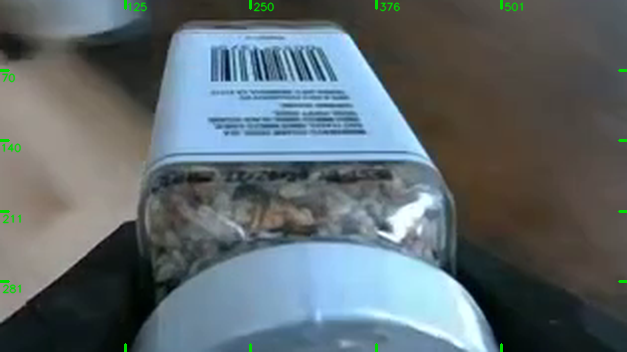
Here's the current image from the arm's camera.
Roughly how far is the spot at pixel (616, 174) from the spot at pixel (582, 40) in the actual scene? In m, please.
roughly 0.054m
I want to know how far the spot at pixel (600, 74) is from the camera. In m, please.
roughly 0.265m
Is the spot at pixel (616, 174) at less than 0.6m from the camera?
yes
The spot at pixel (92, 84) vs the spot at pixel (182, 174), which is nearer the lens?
the spot at pixel (182, 174)
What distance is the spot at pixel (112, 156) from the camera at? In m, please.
roughly 0.342m
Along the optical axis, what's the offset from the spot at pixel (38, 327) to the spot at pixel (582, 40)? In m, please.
roughly 0.201m
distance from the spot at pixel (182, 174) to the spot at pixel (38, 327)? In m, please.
roughly 0.025m
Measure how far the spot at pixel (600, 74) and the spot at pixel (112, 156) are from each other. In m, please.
roughly 0.234m
